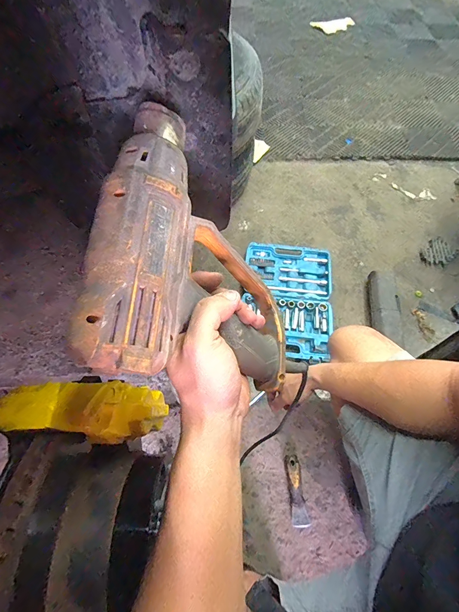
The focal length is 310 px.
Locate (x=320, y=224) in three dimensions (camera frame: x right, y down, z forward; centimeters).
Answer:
(32.7, -29.4, 112.0)

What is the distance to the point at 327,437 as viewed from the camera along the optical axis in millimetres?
791

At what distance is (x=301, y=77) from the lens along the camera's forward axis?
151.9 centimetres

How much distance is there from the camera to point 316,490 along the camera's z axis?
735 millimetres

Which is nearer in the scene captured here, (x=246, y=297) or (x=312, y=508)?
(x=312, y=508)

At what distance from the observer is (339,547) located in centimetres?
68.6

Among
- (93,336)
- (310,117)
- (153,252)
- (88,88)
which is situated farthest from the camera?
(310,117)

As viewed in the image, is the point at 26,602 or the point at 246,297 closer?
the point at 26,602

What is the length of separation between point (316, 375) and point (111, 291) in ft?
1.578

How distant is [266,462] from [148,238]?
0.718 meters

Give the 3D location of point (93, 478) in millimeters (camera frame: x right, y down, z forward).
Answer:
(-148, 187, 337)

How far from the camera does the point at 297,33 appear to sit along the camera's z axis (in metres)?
1.706

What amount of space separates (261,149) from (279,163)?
93 mm

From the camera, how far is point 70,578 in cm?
27.6

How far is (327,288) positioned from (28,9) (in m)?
0.873

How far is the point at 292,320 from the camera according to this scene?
92.5 cm

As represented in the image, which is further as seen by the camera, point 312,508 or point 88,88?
point 312,508

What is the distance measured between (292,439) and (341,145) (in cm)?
116.2

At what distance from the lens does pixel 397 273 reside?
1.025 meters

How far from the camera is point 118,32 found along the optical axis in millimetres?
298

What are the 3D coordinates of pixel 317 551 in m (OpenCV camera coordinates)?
(0.191, 0.534, 0.678)

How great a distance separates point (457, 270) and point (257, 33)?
1714 millimetres

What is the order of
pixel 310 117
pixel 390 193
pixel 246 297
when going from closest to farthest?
pixel 246 297, pixel 390 193, pixel 310 117
